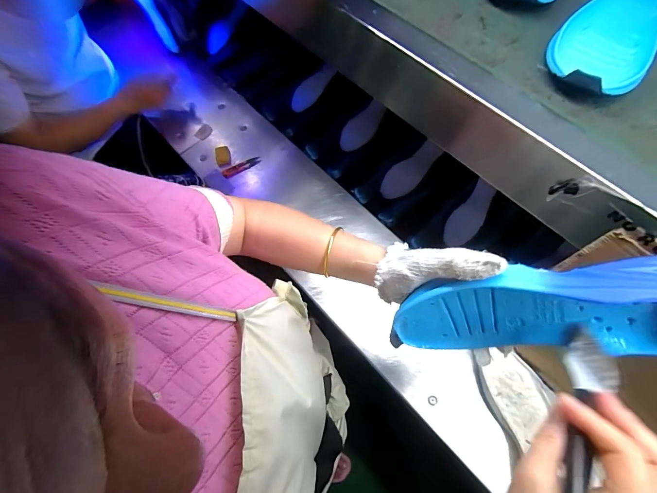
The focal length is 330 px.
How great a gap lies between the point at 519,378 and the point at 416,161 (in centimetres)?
52.3

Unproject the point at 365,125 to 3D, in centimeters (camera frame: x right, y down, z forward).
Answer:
(9.7, -32.2, 87.3)

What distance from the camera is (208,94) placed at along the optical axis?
993mm

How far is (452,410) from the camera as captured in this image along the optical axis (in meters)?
0.841

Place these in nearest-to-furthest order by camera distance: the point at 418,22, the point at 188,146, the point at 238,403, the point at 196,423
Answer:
the point at 196,423 < the point at 238,403 < the point at 418,22 < the point at 188,146

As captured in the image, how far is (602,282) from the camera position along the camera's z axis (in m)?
0.239

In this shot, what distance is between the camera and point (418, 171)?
827 mm

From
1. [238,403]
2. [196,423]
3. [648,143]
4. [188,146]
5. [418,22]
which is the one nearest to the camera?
[196,423]

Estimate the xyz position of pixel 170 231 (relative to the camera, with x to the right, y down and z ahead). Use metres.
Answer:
(-0.129, -0.012, 0.268)

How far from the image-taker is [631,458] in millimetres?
195

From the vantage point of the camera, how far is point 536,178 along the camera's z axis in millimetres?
696

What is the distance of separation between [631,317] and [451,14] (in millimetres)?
382

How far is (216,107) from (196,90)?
8.6 centimetres

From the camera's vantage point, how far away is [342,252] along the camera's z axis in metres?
0.360

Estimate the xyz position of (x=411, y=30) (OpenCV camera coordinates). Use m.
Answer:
(0.100, -0.260, 0.396)

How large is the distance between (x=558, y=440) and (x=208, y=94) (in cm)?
110.0

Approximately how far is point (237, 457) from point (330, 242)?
21.8cm

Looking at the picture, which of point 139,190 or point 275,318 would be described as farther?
point 275,318

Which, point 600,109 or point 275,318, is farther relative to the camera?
point 600,109

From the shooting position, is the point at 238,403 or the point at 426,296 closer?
the point at 238,403

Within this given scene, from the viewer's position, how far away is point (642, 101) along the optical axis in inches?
13.27

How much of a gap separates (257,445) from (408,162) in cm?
74.3

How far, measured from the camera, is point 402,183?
841mm
